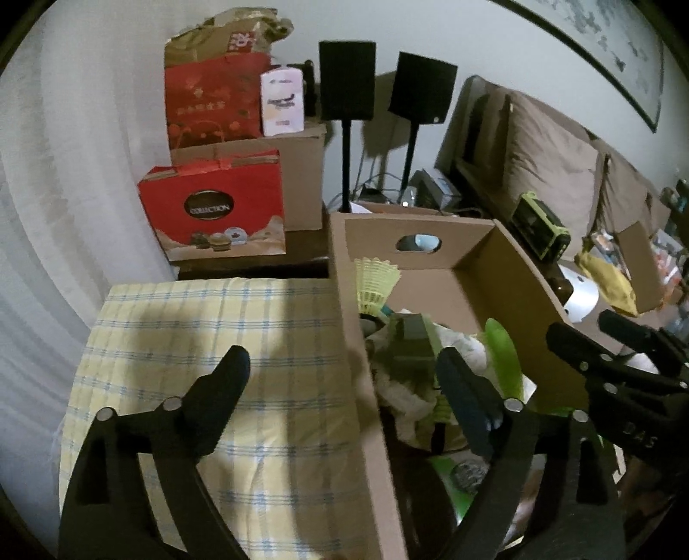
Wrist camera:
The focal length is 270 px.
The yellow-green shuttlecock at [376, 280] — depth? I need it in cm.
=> 28 cm.
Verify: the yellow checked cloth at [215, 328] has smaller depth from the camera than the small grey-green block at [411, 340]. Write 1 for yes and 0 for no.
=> 0
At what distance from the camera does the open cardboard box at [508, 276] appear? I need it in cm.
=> 29 cm.
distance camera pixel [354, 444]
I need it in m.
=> 0.21 m.
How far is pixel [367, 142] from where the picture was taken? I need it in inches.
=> 36 in.
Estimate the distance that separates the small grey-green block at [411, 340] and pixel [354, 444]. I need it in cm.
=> 11 cm.
